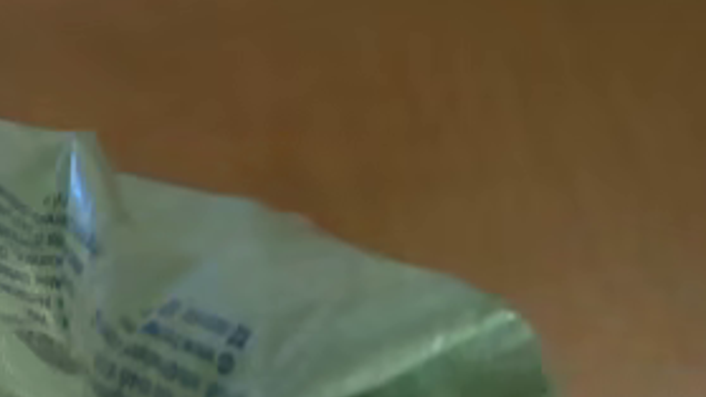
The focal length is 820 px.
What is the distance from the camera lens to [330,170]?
0.387 m

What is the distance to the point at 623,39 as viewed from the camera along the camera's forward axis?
0.391 meters

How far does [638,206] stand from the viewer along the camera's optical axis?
0.386 metres

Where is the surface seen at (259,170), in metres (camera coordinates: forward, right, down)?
(0.388, -0.045, -0.013)

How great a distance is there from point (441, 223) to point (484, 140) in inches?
1.68

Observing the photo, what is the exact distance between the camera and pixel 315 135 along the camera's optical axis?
389mm

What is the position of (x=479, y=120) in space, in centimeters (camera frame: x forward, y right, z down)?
(38.9, 5.5, -3.6)

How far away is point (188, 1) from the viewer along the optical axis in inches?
15.52

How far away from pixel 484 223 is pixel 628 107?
81 millimetres

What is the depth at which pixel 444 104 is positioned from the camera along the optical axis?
389 mm

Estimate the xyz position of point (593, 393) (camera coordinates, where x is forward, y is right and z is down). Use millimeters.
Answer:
(379, 101, 84)

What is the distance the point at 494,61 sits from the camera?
0.391 meters

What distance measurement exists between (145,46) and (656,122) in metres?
0.237

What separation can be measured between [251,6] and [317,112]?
0.202 ft

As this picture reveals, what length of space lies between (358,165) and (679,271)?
145 millimetres

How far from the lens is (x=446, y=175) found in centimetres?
38.7

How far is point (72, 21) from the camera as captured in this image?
0.394 metres

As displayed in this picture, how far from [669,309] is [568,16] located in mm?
136
